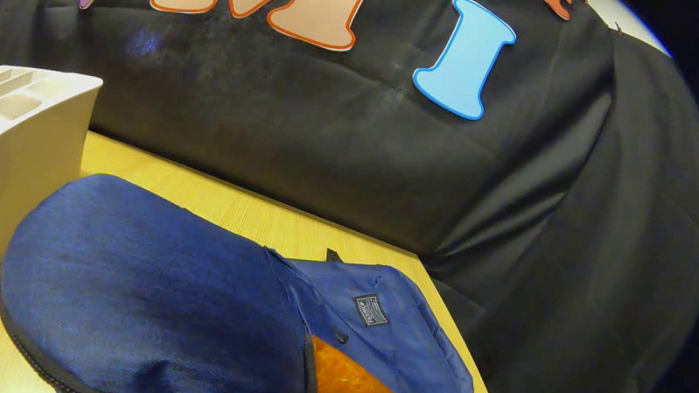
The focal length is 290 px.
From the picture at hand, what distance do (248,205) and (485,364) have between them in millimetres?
937

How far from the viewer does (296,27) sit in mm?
387

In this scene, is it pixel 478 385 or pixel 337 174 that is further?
pixel 337 174

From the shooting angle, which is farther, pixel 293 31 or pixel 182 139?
pixel 182 139

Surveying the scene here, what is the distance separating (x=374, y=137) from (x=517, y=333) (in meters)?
0.794

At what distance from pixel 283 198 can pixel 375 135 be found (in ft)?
0.727

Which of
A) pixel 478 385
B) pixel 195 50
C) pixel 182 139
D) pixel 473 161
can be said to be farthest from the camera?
pixel 473 161

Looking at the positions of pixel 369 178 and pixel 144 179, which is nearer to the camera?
pixel 144 179

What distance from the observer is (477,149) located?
21.64 inches

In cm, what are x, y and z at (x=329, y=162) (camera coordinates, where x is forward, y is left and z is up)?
(51.2, 3.6, 7.1)

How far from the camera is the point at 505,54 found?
1.528ft

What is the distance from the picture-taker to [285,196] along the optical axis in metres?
0.530

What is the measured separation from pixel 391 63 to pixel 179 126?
400mm

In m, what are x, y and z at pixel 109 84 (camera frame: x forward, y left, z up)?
(0.350, 0.439, 0.267)

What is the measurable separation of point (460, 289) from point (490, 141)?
1.561 ft

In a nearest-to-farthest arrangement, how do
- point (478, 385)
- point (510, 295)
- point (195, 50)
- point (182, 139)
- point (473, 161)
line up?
point (478, 385)
point (195, 50)
point (182, 139)
point (473, 161)
point (510, 295)

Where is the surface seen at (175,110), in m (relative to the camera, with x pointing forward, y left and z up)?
(0.413, 0.301, 0.185)

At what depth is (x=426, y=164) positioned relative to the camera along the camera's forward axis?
1.794 feet

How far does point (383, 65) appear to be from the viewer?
0.448 meters

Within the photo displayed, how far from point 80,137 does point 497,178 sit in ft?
2.490

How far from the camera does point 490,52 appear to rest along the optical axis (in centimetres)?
46.0

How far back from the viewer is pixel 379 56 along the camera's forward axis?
440 millimetres

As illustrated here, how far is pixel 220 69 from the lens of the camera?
397 millimetres
